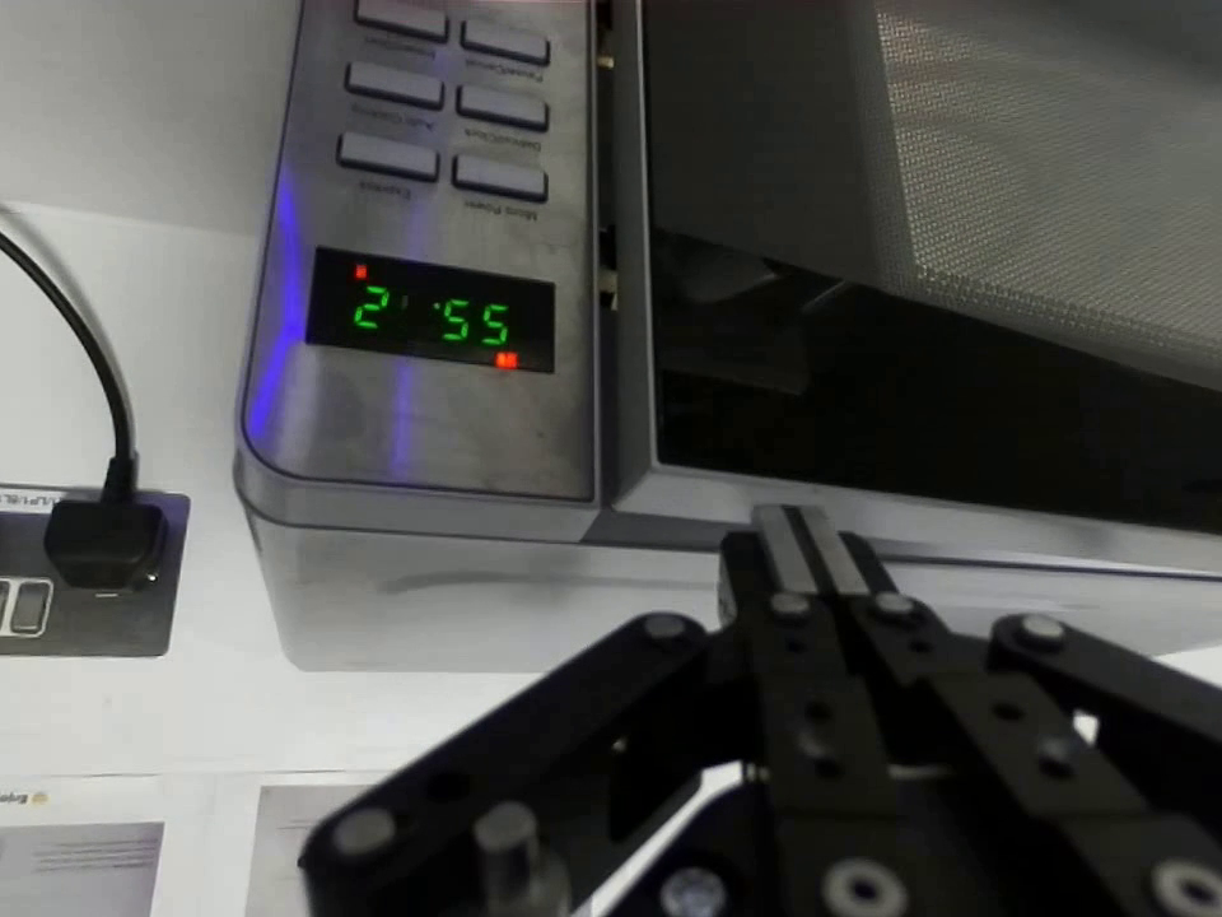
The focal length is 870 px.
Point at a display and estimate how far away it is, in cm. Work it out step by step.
Location: (391, 307)
Endpoints: (309, 294), (553, 327)
Span in pixels = sqrt((553 - 309)^2 + (327 - 294)^2) = 246 px
Physical span: about 5.5 cm
Distance = focal length * physical span / span in pixels = 870 * 5.5 / 246 = 19.5 cm
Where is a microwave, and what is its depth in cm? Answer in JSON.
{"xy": [956, 269], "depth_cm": 23.3}
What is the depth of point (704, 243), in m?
0.20
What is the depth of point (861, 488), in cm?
19.5
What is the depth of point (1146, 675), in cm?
11.1
